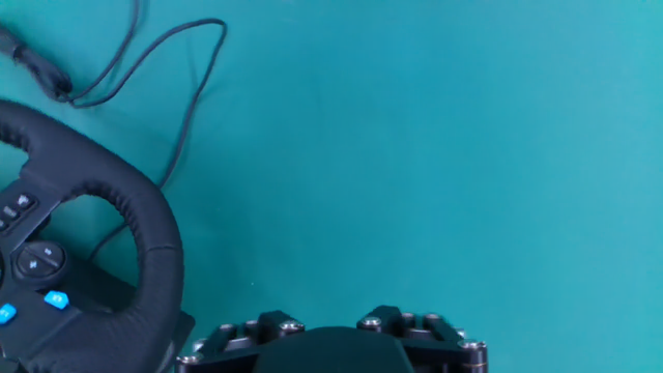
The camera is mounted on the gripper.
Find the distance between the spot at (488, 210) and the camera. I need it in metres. The depth is 0.443 m.
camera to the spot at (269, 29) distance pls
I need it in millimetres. The depth is 437 mm.
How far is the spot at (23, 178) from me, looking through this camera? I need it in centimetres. That's 32.6 cm.
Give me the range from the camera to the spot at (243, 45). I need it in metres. I'd estimate 0.437 m.
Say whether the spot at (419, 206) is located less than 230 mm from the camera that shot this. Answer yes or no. No
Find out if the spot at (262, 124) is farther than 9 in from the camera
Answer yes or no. Yes
